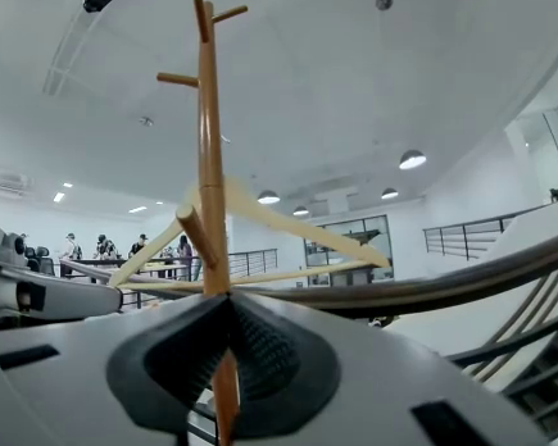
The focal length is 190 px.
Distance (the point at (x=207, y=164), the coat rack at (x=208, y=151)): 18 mm
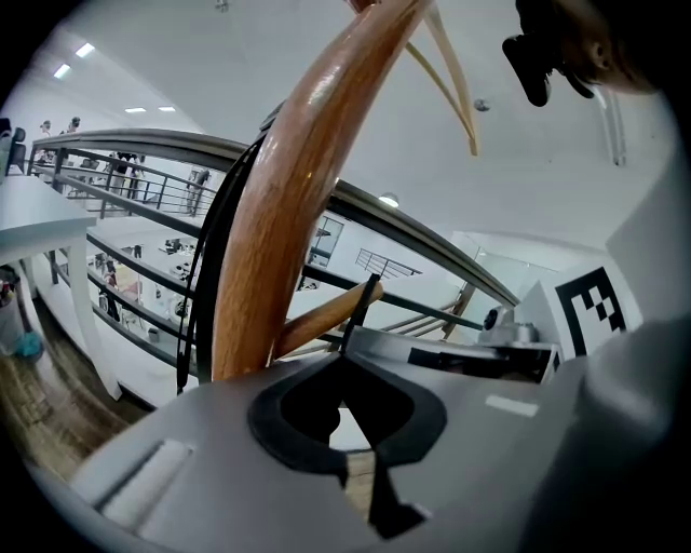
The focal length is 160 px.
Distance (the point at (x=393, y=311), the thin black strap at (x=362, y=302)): 2418 mm
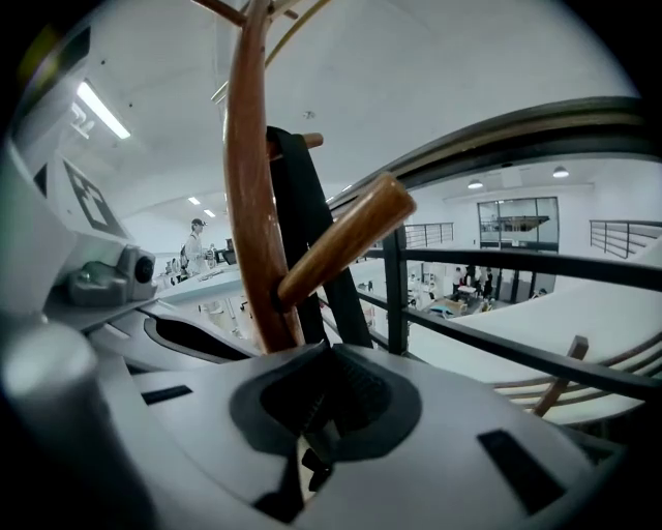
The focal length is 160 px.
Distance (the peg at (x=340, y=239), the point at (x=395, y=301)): 457 mm
